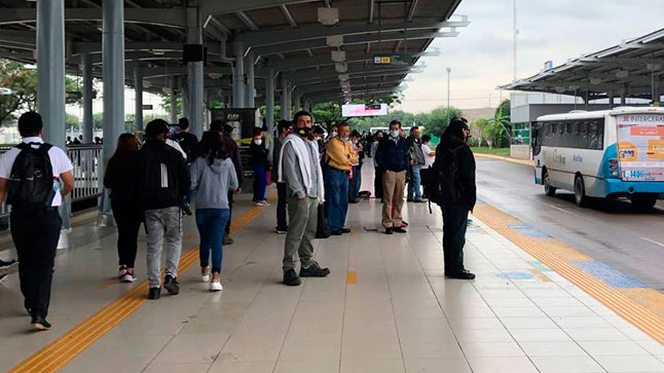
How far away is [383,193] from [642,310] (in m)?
6.85

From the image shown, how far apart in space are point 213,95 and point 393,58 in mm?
40818

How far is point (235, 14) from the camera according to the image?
27.7m

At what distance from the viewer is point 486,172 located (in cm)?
3915

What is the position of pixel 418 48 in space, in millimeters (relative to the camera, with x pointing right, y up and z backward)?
(4477, 7104, -39815)

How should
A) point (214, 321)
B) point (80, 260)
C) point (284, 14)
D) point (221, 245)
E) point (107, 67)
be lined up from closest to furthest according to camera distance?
point (214, 321)
point (221, 245)
point (80, 260)
point (107, 67)
point (284, 14)

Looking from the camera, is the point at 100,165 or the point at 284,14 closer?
the point at 100,165

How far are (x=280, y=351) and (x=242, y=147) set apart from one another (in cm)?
1974

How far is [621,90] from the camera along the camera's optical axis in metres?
55.4

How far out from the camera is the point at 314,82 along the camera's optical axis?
54.9 meters

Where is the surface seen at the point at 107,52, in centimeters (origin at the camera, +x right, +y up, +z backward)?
(-451, 270, -1598)

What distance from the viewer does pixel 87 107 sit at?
126 feet

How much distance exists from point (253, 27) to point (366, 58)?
1162 centimetres

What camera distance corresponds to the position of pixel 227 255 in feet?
37.8

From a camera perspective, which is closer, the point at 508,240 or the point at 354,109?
the point at 508,240

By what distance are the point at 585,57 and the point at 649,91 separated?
22704 mm

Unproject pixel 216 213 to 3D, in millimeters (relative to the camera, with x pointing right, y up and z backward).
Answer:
(-1282, -293, -8845)

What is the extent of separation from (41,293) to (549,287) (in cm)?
537

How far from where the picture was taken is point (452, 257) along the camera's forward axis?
31.2 feet

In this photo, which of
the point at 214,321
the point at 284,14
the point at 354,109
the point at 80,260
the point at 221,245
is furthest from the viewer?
the point at 354,109

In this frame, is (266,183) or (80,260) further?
(266,183)

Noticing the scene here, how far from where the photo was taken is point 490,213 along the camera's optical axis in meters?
17.8

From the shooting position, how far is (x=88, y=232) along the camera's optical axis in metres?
14.1
